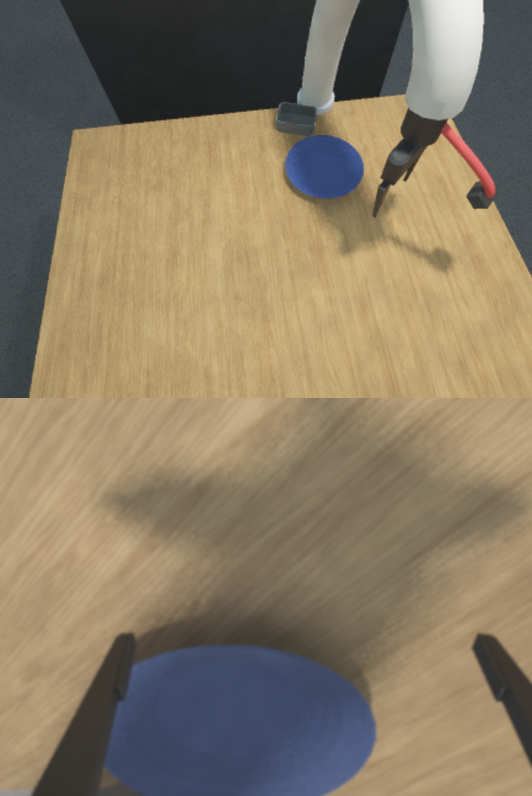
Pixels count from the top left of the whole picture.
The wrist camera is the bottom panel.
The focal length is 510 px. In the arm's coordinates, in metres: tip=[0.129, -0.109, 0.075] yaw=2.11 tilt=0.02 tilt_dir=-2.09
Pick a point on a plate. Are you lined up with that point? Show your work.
Plate: at (239, 730)
Spot straight below the gripper: (287, 481)
Offset right in the picture ≈ -0.022 m
Offset up in the picture ≈ -0.177 m
Picture right, in the arm's axes = (cos(yaw), sin(yaw)) = (cos(2.11), sin(2.11)) = (-0.513, 0.858)
Picture up, in the arm's axes = (-sin(yaw), cos(yaw)) = (-0.858, -0.513)
Move = offset right × picture right + offset up × picture up = -0.022 × (-0.513, 0.858) + (-0.177) × (-0.858, -0.513) = (0.163, 0.072) m
Goal = tip + move = (0.129, -0.109) + (0.163, 0.072) = (0.292, -0.037) m
Length of the move = √(0.163² + 0.072²) = 0.178 m
Lined up (within 0.02 m)? 0.178 ≥ 0.02, so no
